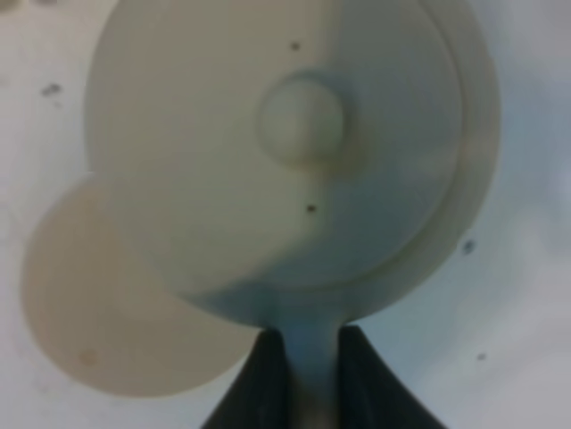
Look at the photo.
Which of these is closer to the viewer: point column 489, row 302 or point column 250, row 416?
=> point column 250, row 416
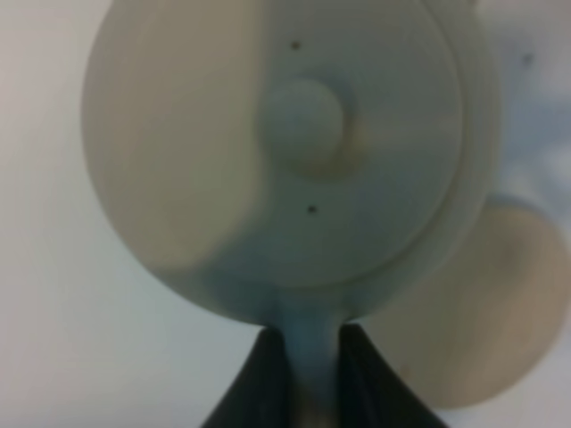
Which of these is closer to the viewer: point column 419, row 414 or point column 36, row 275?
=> point column 419, row 414
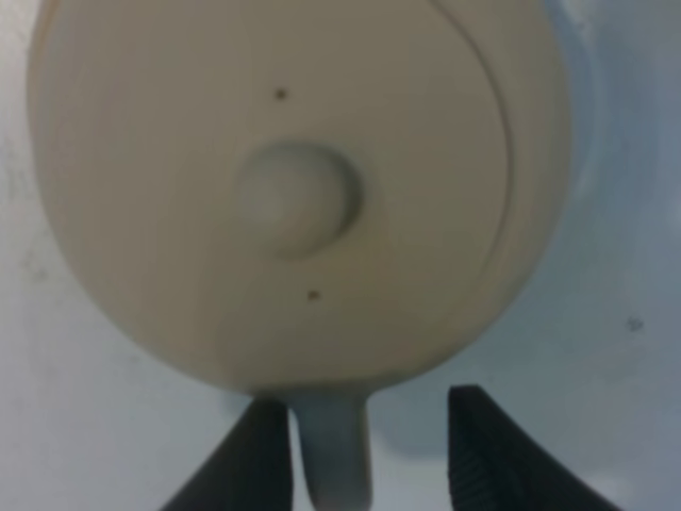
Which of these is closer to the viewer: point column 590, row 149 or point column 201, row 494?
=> point column 201, row 494
